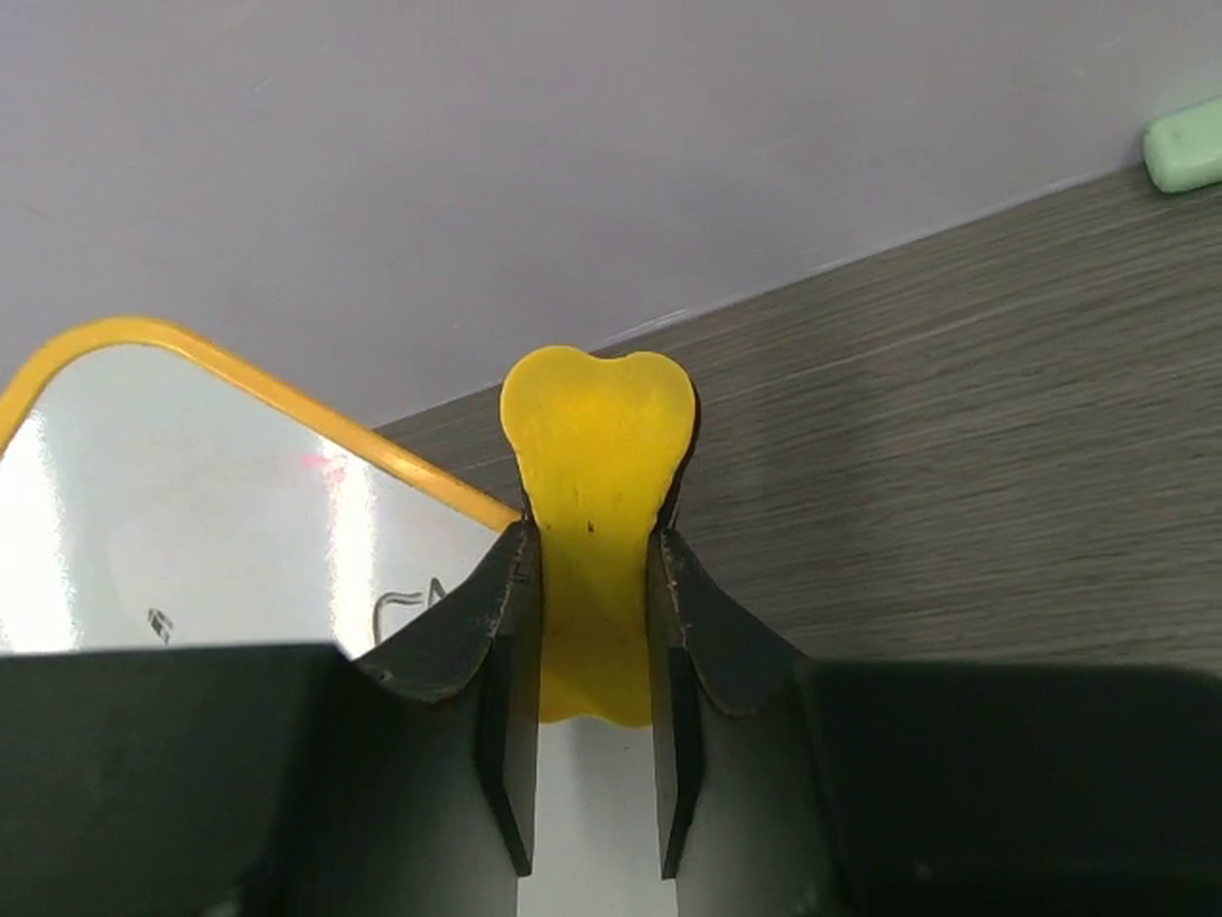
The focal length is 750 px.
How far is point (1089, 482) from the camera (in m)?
0.210
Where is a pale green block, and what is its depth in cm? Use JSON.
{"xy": [1182, 148], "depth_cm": 21.5}
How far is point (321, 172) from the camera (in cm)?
23.8
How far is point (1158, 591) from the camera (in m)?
0.193
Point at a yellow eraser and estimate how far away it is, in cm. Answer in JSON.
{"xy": [596, 476], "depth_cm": 13.3}
